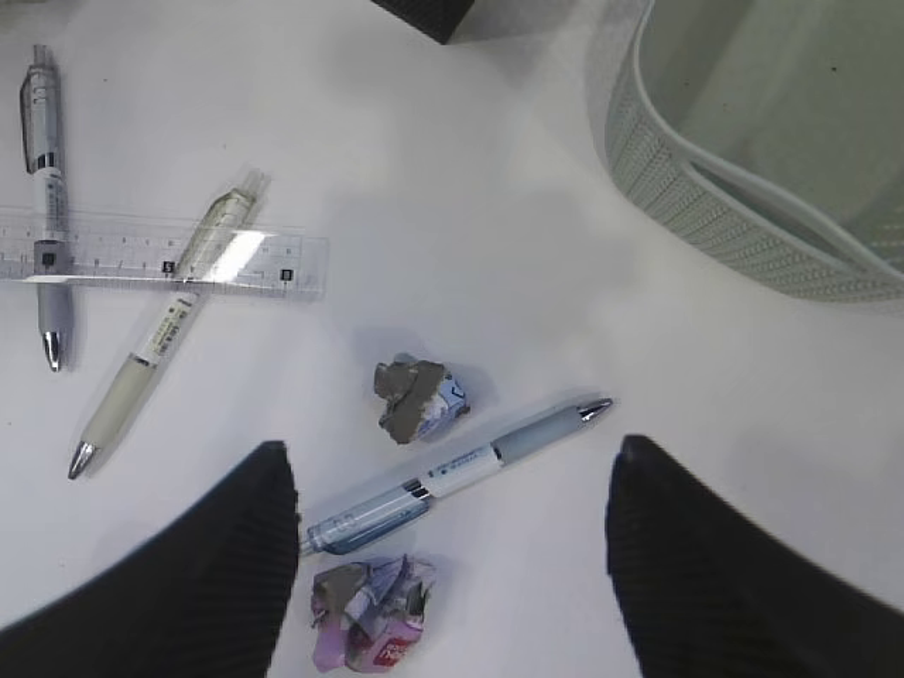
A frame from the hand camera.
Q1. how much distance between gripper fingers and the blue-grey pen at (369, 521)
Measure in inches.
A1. About 7.0 inches from the blue-grey pen at (369, 521).

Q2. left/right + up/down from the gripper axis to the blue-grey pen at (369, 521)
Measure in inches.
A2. It's 1.2 inches left and 4.8 inches down in the gripper's frame.

